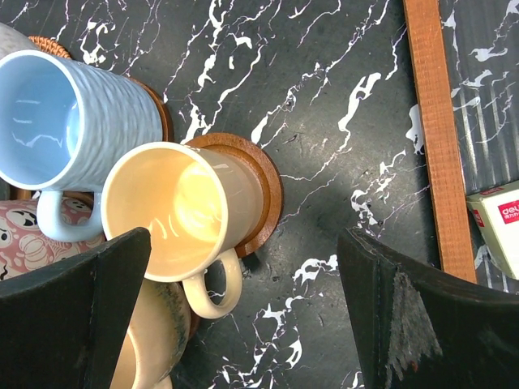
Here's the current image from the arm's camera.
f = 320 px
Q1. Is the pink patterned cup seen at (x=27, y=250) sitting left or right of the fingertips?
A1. left

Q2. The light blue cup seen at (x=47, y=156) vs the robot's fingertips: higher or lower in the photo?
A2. Higher

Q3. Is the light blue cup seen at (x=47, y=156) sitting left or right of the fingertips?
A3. left

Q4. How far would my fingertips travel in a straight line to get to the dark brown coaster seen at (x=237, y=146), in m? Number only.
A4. 0.130

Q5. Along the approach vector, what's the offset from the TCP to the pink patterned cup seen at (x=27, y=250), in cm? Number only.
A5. 3.0

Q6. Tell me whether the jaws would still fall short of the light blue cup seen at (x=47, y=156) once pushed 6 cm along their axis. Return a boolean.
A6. True

